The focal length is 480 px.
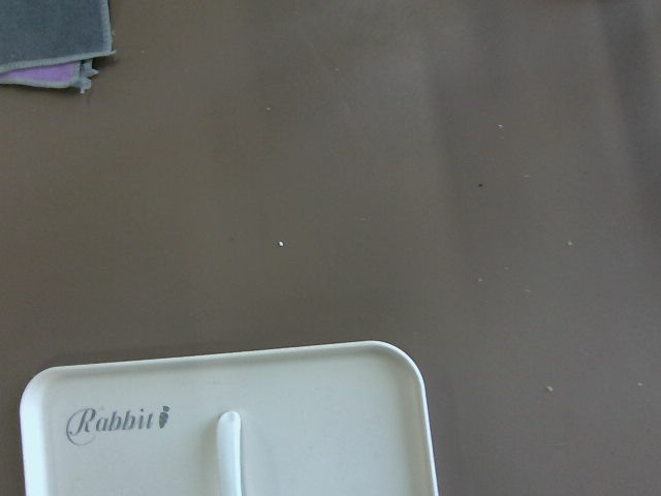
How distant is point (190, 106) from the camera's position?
1.217 ft

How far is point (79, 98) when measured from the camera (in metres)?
0.386

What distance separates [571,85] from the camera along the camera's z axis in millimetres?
330

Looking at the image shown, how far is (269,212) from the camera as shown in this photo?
0.357 m

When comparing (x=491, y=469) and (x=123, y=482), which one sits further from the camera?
(x=123, y=482)

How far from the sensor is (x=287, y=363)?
0.348m

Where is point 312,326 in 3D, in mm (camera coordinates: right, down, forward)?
(-14, 58, 348)

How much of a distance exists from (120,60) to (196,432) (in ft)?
0.974

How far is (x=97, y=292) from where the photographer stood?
37.5 cm

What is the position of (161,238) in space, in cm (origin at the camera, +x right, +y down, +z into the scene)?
(-13.2, -0.6, 36.9)

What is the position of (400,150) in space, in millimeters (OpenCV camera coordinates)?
(49, -70, 345)

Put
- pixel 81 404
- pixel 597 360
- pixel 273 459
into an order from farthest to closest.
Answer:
1. pixel 81 404
2. pixel 273 459
3. pixel 597 360

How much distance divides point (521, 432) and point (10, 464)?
0.391 meters

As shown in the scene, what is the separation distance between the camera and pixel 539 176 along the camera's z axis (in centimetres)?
33.0

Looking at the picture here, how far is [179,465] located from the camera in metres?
0.356

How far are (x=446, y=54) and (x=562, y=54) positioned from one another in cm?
7.9

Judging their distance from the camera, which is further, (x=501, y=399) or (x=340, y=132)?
(x=340, y=132)

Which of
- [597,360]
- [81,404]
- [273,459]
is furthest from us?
[81,404]

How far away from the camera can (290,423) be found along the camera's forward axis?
1.132ft

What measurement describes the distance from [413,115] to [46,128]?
11.60 inches

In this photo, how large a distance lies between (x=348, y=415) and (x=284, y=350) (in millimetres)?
65

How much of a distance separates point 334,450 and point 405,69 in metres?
0.278

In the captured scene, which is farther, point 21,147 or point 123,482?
point 21,147
